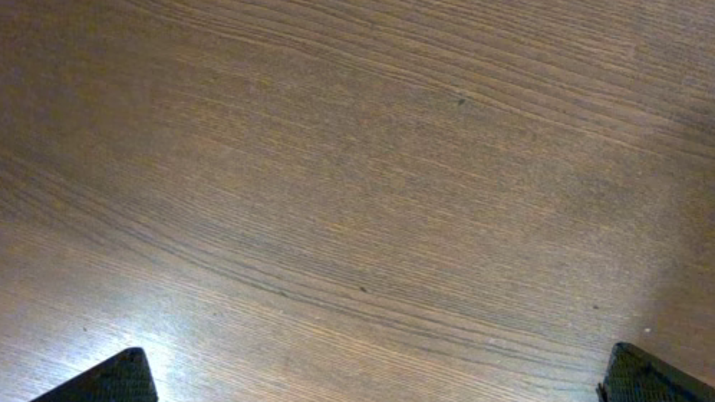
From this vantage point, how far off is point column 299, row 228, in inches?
12.9
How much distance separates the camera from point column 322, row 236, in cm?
32.4
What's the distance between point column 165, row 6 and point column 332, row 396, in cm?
29.8
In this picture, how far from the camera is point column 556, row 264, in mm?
298
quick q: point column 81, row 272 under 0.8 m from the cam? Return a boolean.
True
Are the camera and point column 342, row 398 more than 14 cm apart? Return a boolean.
True
